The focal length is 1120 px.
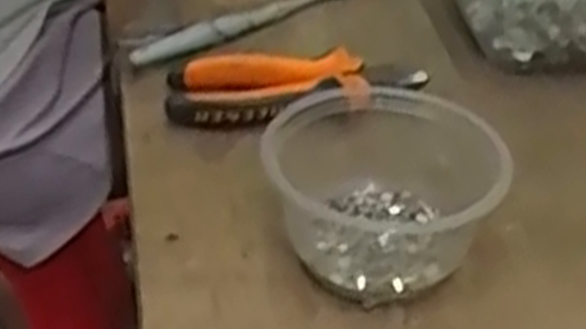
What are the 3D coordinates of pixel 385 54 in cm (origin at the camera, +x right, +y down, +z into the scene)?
(5.9, -7.0, 70.7)

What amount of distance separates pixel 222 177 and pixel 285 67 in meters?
0.092

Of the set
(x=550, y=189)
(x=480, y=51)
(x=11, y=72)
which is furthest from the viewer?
(x=11, y=72)

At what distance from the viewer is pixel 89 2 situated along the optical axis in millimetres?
969

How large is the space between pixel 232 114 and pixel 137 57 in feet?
0.308

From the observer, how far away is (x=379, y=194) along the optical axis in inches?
22.90

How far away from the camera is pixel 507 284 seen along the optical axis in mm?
546

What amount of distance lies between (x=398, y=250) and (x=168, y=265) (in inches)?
4.44

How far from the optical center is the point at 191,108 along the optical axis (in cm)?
63.3

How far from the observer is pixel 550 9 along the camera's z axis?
0.687 metres

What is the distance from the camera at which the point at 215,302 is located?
0.545 m

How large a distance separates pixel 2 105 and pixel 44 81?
1.58 inches

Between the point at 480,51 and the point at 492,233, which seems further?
the point at 480,51

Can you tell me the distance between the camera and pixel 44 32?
0.928 m

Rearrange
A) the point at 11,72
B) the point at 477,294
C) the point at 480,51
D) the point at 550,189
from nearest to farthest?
the point at 477,294 < the point at 550,189 < the point at 480,51 < the point at 11,72

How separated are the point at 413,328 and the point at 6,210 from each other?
56.4cm

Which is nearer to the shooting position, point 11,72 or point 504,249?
point 504,249

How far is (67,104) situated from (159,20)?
7.91 inches

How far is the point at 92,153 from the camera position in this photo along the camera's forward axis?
94.9 cm

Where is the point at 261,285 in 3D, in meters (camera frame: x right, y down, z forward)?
(-0.016, 0.059, 0.550)

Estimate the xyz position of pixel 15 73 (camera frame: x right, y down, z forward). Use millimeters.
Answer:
(-226, -74, 897)

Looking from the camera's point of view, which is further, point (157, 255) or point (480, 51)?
point (480, 51)

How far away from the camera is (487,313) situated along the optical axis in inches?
20.91
